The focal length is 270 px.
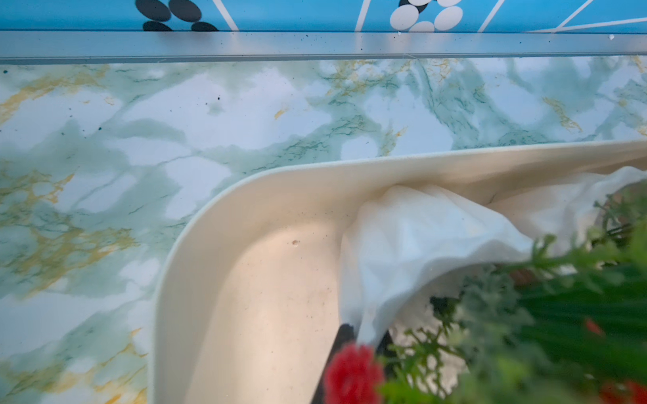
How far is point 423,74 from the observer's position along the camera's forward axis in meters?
0.202

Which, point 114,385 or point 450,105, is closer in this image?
point 114,385

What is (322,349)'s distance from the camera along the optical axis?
0.546 ft

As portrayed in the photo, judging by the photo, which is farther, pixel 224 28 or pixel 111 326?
pixel 224 28

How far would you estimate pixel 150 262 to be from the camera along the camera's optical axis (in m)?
0.176

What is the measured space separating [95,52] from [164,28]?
1.94 inches

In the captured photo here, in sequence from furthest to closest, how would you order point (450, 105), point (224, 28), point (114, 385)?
point (224, 28) → point (450, 105) → point (114, 385)

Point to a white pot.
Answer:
(408, 244)

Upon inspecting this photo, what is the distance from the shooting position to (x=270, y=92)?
0.194m

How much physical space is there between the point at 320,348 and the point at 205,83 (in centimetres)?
18.1

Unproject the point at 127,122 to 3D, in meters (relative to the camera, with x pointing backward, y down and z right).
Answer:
(-0.188, -0.049, -0.125)

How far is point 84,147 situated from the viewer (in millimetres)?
185

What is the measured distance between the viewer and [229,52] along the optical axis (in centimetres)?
20.7

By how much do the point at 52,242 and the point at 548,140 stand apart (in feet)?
1.140

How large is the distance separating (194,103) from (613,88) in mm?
356

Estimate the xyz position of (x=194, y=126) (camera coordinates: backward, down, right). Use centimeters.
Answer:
(-18.8, -4.8, -8.4)

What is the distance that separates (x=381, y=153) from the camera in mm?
191

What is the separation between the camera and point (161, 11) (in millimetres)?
208
